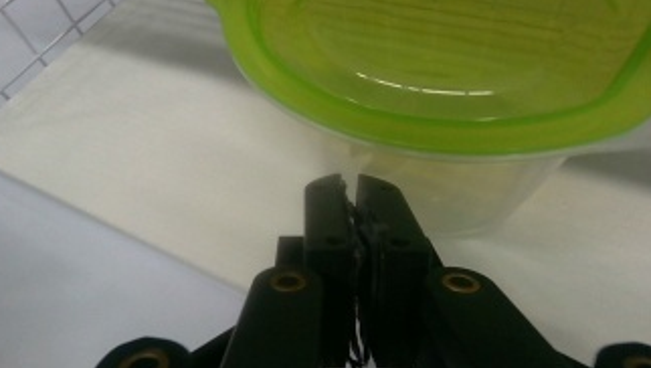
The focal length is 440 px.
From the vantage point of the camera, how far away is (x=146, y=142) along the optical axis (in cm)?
17.2

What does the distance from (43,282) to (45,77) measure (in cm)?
10.4

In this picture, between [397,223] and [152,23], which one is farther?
[152,23]

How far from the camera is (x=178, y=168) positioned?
16.2 centimetres

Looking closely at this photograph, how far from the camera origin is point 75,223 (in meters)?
0.170

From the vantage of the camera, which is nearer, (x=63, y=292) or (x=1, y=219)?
(x=63, y=292)

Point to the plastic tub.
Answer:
[472,83]

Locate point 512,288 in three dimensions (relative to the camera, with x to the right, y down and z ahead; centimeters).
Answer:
(5.2, 2.9, 12.4)

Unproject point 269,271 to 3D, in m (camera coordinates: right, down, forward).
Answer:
(-0.010, 0.015, 0.075)

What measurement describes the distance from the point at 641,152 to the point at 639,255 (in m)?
0.038

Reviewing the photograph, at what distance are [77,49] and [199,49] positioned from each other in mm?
67

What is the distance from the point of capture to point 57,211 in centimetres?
17.4

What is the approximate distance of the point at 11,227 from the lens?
0.564 ft

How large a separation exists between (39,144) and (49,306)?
0.230 ft

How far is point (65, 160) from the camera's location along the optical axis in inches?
6.73

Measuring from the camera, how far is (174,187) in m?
0.158

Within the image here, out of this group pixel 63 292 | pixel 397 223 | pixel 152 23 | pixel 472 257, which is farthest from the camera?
pixel 152 23

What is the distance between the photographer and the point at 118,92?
192 mm
